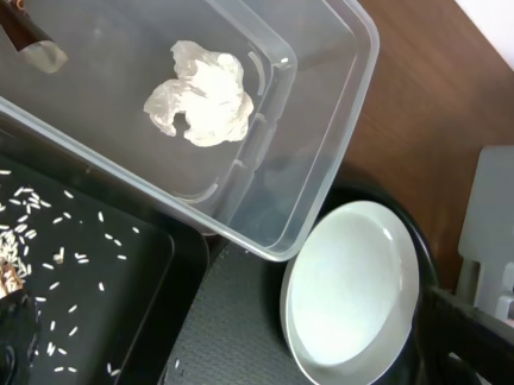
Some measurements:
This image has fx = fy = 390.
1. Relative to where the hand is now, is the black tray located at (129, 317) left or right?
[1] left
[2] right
[1]
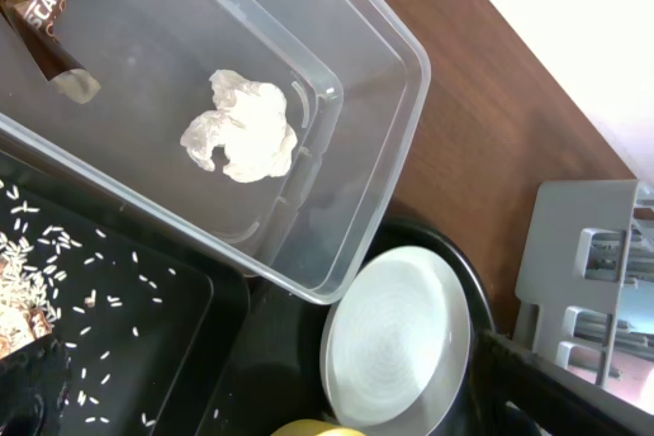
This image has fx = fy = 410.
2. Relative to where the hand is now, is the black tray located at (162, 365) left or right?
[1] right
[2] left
[2]
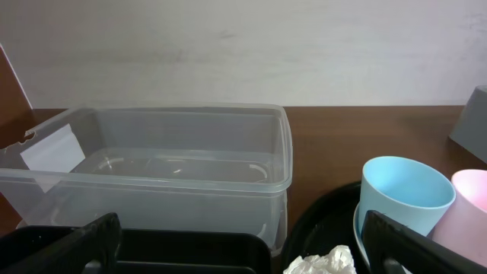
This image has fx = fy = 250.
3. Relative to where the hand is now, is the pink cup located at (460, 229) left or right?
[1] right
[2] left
[1]
